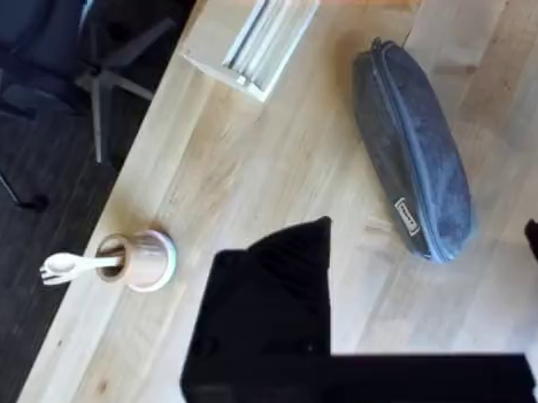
<question>What gripper opening do I need for the bag seen at (400, 119)?</question>
<answer>0.084 metres</answer>
